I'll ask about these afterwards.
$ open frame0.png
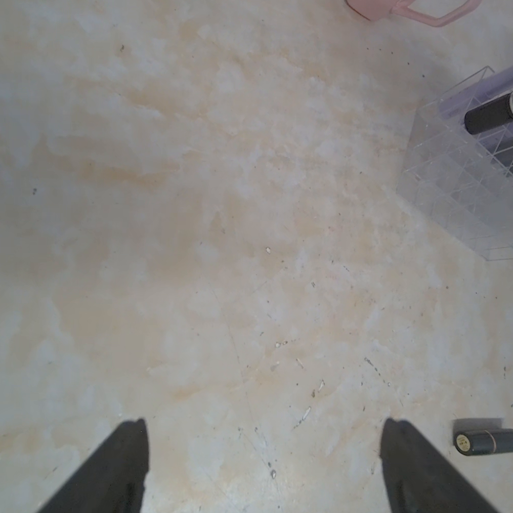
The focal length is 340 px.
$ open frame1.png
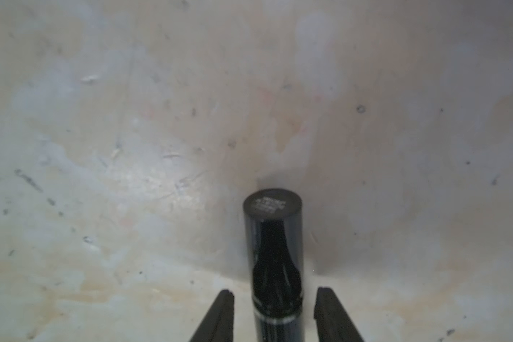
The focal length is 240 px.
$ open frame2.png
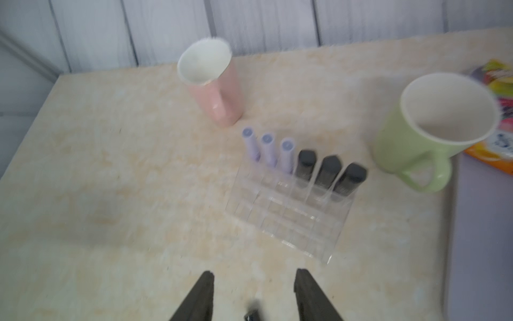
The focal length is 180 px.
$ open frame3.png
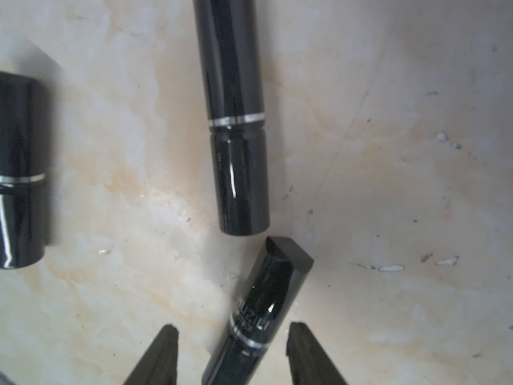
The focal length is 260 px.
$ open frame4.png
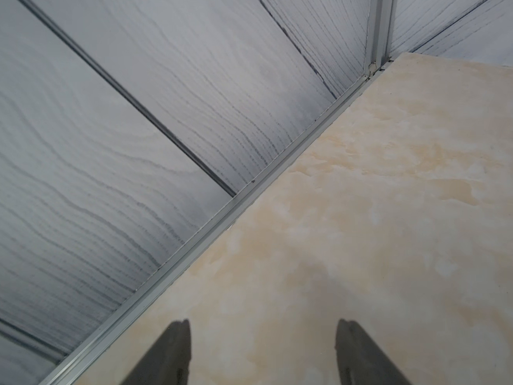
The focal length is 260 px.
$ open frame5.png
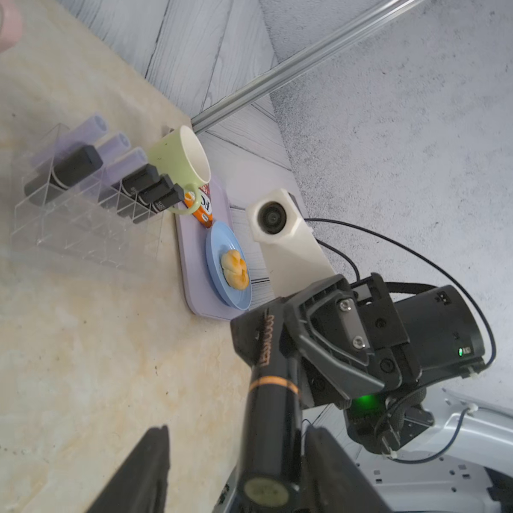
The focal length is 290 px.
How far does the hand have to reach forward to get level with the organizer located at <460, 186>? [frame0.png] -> 28.2 cm
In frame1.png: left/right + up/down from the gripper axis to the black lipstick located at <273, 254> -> 0.1 cm to the left, 2.6 cm up
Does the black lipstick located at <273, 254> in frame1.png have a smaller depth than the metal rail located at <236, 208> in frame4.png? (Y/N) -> Y
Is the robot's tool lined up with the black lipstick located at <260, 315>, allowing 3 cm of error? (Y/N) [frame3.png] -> Y
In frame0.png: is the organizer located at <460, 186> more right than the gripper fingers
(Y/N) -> Y
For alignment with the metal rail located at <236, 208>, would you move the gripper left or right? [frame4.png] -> left
